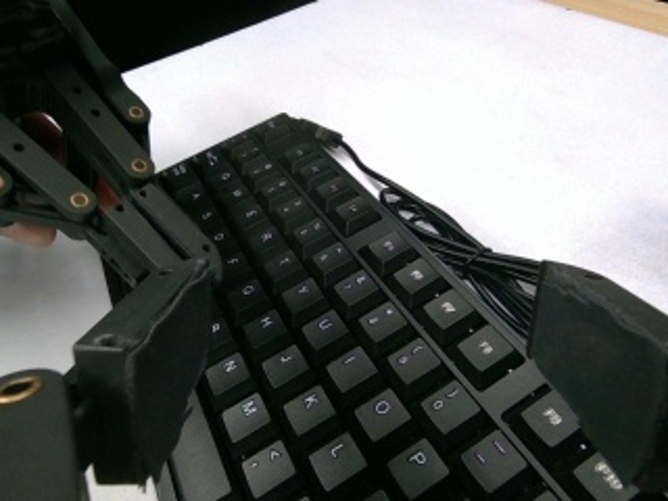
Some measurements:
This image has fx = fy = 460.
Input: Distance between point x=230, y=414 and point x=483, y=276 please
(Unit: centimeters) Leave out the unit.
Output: 11.1
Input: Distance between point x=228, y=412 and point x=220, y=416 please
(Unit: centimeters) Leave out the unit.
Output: 0.5
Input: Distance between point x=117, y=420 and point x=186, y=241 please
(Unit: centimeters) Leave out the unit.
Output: 9.1
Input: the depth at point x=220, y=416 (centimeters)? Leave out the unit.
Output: 15.5
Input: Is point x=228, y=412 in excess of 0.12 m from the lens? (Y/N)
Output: Y
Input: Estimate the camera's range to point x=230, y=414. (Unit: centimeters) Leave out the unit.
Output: 15.2
